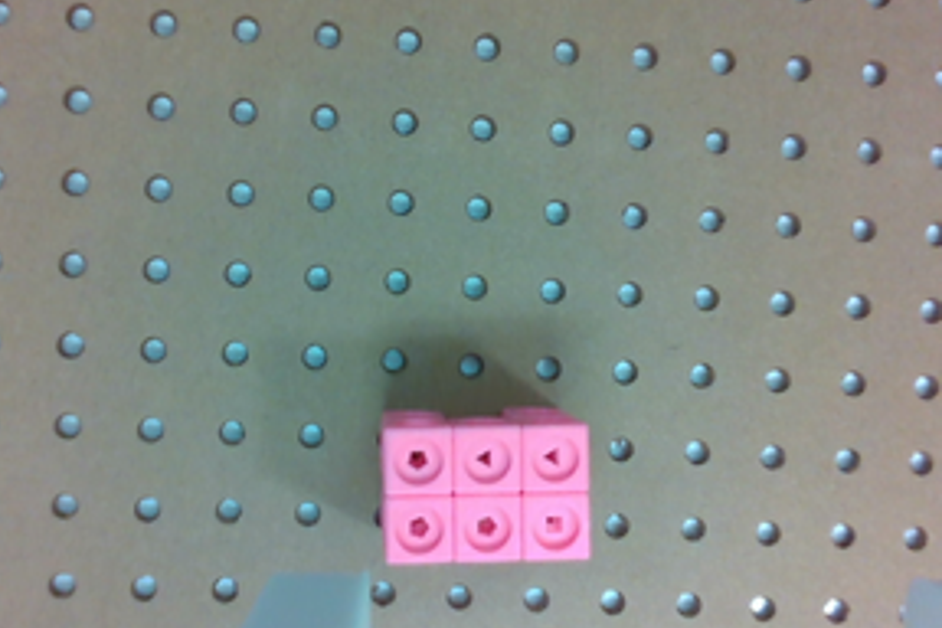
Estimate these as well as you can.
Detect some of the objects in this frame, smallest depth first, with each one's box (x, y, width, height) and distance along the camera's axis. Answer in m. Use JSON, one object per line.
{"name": "pink plastic block", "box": [379, 412, 72, 85], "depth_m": 0.286}
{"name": "pink plastic block", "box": [451, 419, 69, 75], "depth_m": 0.287}
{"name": "pink plastic block", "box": [520, 415, 69, 79], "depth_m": 0.288}
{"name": "pink plastic block", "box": [455, 494, 68, 69], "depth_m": 0.293}
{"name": "pink plastic block", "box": [379, 497, 76, 69], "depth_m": 0.294}
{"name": "pink plastic block", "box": [523, 494, 69, 69], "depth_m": 0.294}

